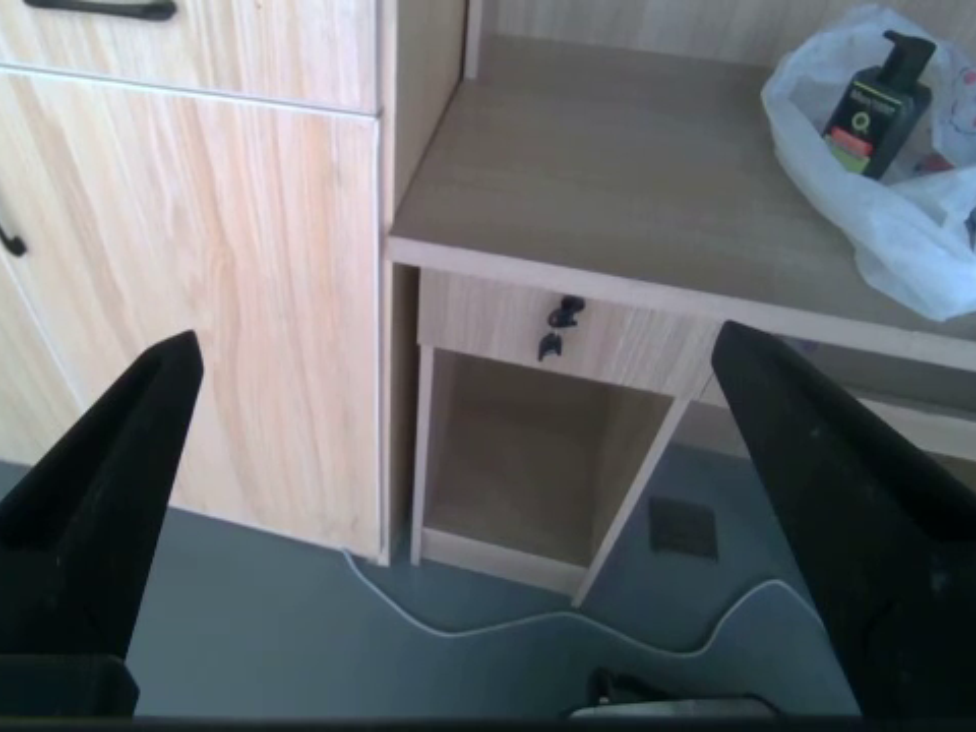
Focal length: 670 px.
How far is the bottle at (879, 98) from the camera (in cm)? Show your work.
Physical size ~ 6.8 cm
Opposite edges: (851, 80), (915, 122)
Size in the image = sqrt((915 - 851)**2 + (122 - 80)**2) = 77 px
Distance = focal length * physical size / size in the image = 670 * 6.8 / 77 = 59.2 cm
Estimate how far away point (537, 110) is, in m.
0.745
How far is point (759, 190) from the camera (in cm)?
65.8
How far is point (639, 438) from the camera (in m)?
0.819
